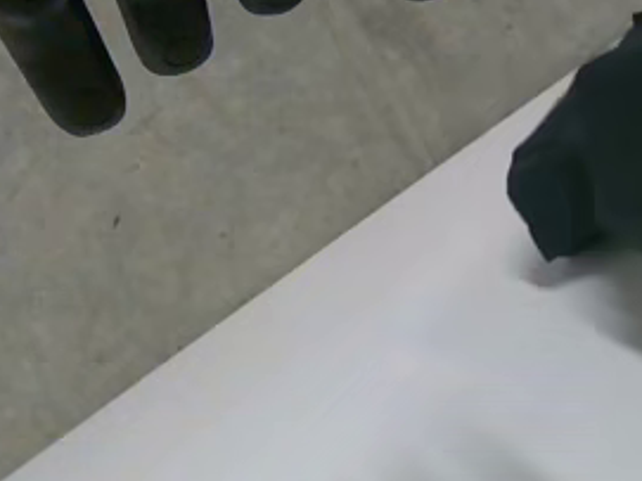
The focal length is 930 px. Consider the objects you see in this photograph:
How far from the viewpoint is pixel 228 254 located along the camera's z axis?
2.243 feet

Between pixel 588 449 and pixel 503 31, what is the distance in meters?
0.468

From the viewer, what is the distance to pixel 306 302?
61.7cm

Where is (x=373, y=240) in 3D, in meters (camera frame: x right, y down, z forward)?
(0.037, 0.001, 0.646)

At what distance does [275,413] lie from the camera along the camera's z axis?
1.599 feet

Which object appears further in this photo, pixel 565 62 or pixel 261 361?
pixel 565 62

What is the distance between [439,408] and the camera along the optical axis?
39.2 centimetres

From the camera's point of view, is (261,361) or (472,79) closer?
(261,361)

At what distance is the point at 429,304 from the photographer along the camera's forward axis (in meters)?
0.495

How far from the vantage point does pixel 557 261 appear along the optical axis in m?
0.446

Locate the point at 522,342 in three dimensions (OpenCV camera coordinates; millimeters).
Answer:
(88, 44, 398)

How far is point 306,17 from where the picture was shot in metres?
0.673

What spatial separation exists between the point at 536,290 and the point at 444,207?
19.1 cm

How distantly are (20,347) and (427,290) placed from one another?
30.3 centimetres

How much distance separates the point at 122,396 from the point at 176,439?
0.145 metres

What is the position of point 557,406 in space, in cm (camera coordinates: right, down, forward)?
(8.9, 6.2, 33.9)

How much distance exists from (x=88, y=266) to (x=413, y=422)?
0.337 meters

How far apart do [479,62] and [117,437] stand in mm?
375

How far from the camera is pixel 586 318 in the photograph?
1.261 ft

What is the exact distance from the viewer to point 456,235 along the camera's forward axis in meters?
0.563
